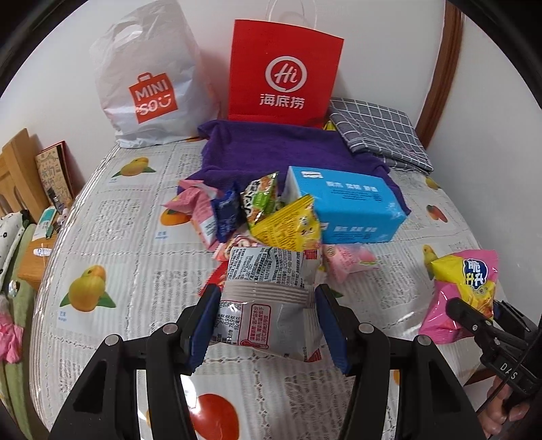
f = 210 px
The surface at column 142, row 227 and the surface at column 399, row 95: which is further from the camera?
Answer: The surface at column 399, row 95
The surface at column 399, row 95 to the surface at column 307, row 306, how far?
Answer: 75.9 centimeters
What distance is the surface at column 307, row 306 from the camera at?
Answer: 10.5 centimeters
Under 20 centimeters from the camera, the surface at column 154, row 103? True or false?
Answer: False
